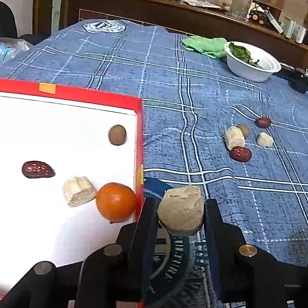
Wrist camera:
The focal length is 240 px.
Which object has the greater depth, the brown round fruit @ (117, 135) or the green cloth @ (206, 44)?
the green cloth

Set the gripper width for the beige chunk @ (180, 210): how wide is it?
~0.022 m

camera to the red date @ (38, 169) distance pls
~0.182 m

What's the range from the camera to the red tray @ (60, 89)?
~0.268 m

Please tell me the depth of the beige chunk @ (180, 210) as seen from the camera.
~0.109 m

